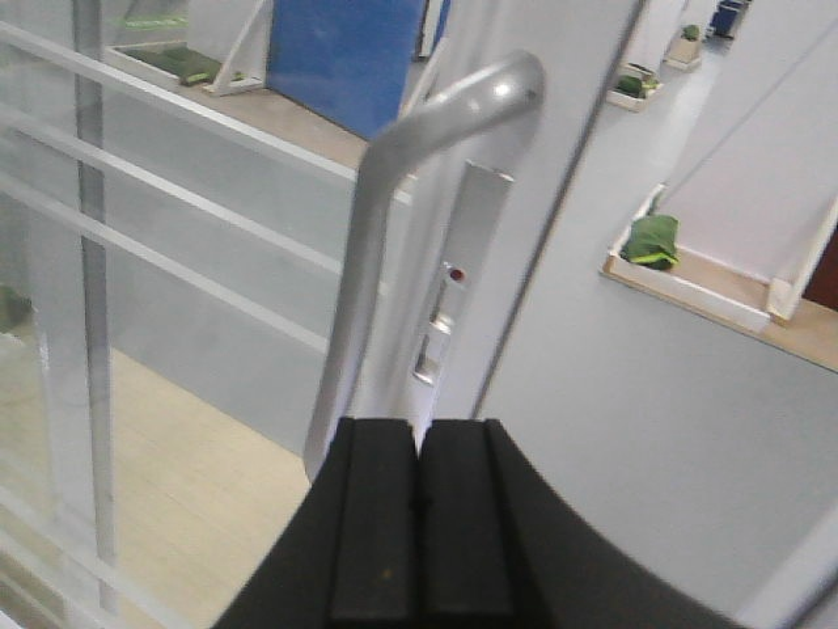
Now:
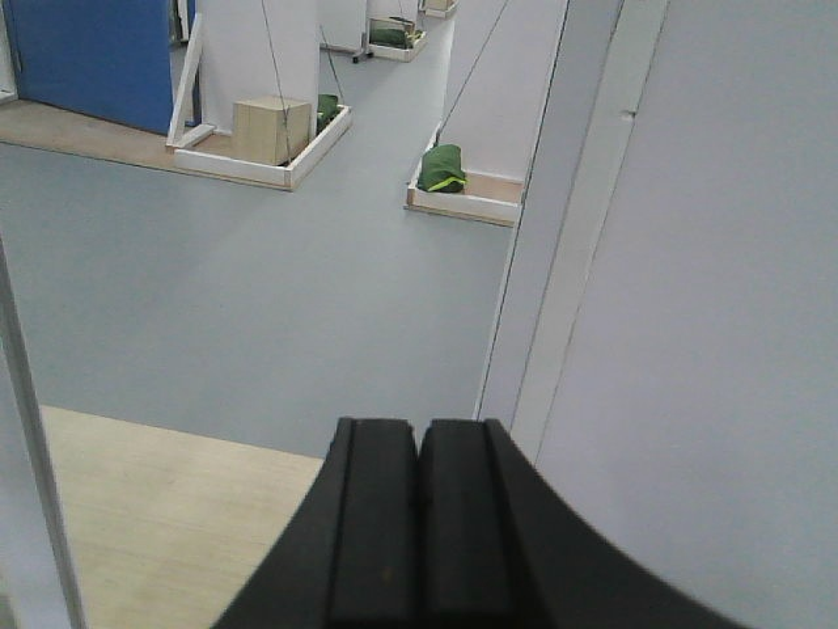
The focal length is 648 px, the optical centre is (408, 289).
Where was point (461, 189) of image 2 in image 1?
[669, 268]
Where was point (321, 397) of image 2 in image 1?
hidden
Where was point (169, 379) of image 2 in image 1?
hidden
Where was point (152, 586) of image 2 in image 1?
out of view
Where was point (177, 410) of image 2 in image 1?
hidden
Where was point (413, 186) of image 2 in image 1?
[615, 253]
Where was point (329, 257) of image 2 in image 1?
hidden
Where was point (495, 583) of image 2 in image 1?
on the gripper
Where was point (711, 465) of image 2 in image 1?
out of view
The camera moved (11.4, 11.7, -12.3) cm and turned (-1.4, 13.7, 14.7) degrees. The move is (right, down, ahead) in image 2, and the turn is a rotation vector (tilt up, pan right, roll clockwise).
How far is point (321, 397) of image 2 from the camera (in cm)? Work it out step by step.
Match in image 1: hidden, so can't triangulate
Depth ≈ 169.6 cm
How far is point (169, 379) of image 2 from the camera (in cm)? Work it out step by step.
Match in image 1: hidden, so can't triangulate
Depth ≈ 170.5 cm
